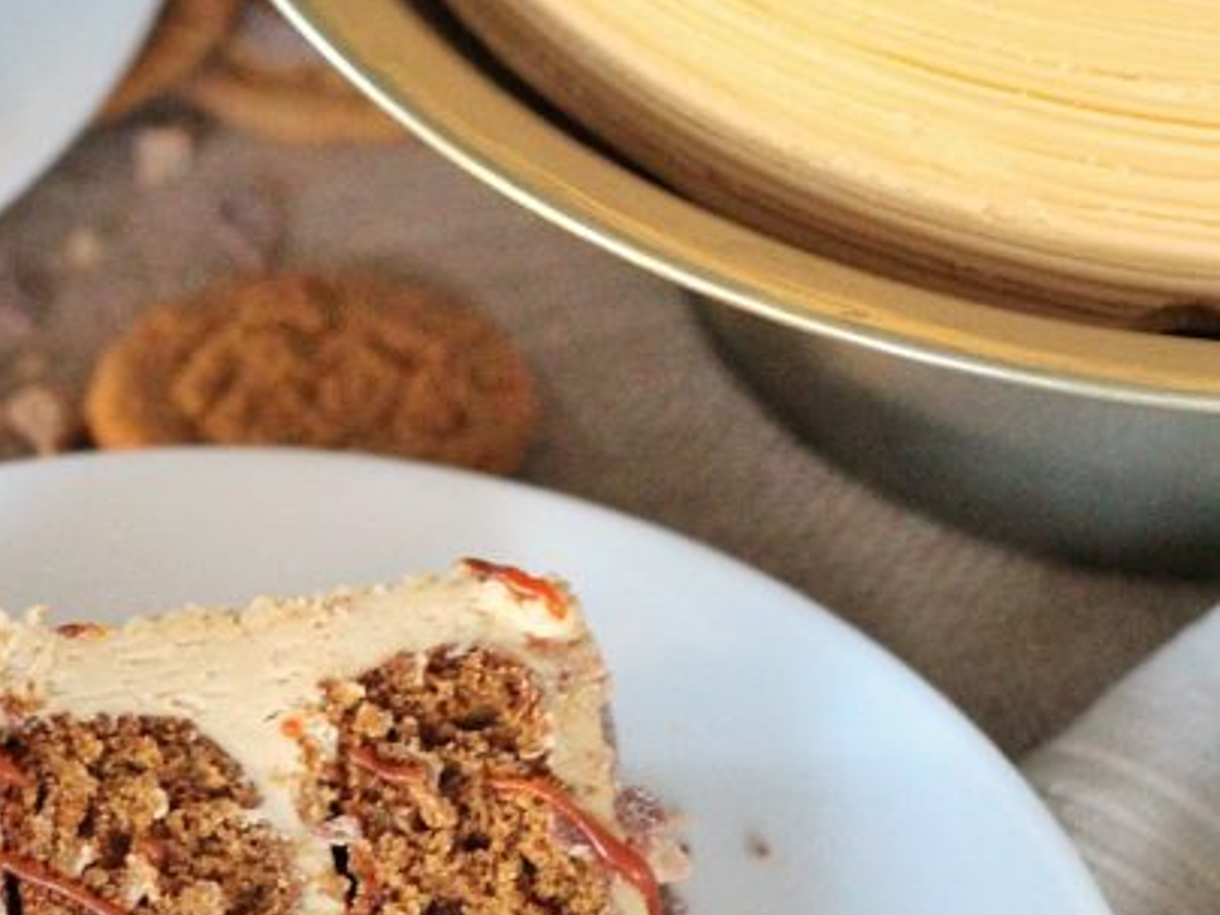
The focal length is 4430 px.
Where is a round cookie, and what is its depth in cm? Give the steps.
Position in the image: (318, 372)
Opposite edges: (98, 366), (532, 378)
Apparent size = √((532 - 98)² + (378 - 366)²) = 434 px
Real size ≈ 5.8 cm
Depth = focal length · real size / apparent size = 4430 · 5.8 / 434 = 59.2 cm
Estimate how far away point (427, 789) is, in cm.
50.2
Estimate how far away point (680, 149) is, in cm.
49.7
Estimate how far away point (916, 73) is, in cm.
46.8
